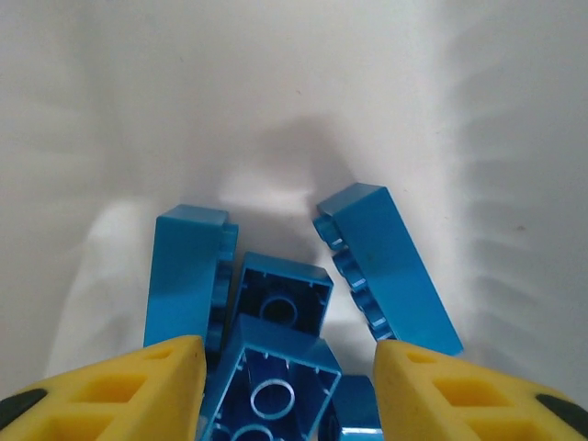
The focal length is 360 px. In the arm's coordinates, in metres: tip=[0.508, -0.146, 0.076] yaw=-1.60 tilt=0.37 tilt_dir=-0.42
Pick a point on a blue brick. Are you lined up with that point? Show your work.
Blue brick: pixel (287, 293)
Where the gripper would land: (283, 331)
Gap right in the picture: about 0.004 m
Gap up in the picture: about 0.006 m
Picture right, in the arm's axes = (cos(yaw), sin(yaw)) = (cos(-1.60), sin(-1.60)) = (-0.029, -1.000)
Picture up, in the arm's axes = (-sin(yaw), cos(yaw)) = (1.000, -0.029)
Move = gap right * picture right + gap up * picture up = 0.004 * (-0.029, -1.000) + 0.006 * (1.000, -0.029) = (0.006, -0.004) m
New position = tip + move = (0.508, -0.146) + (0.006, -0.004) = (0.514, -0.150) m
Length of the move = sqrt(0.006^2 + (-0.004)^2) = 0.007 m
Lined up (within 0.02 m)? 0.007 < 0.02, so yes
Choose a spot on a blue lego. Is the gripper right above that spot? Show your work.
Blue lego: pixel (272, 385)
Where the gripper would land: (283, 331)
Gap right in the picture: about -0.004 m
Gap up in the picture: about -0.017 m
Picture right, in the arm's axes = (cos(yaw), sin(yaw)) = (cos(-1.60), sin(-1.60)) = (-0.029, -1.000)
Picture up, in the arm's axes = (-sin(yaw), cos(yaw)) = (1.000, -0.029)
Move = gap right * picture right + gap up * picture up = -0.004 * (-0.029, -1.000) + (-0.017) * (1.000, -0.029) = (-0.017, 0.004) m
New position = tip + move = (0.508, -0.146) + (-0.017, 0.004) = (0.491, -0.142) m
Length of the move = sqrt((-0.017)^2 + 0.004^2) = 0.017 m
Lined up (within 0.02 m)? 0.017 < 0.02, so yes
